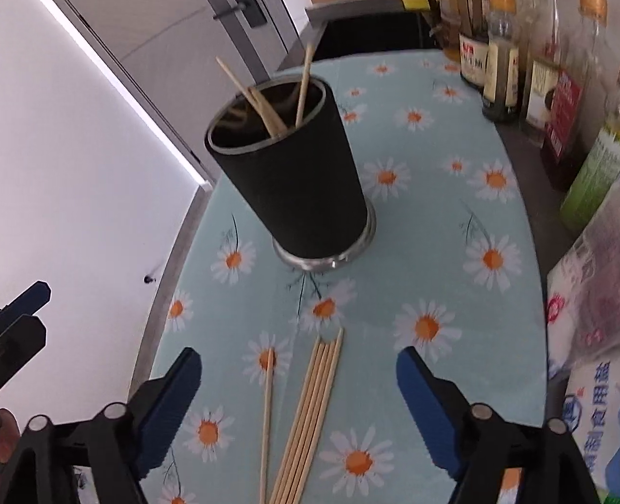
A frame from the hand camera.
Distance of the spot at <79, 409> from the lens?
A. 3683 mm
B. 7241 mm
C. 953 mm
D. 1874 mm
C. 953 mm

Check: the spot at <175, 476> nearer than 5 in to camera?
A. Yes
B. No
B. No

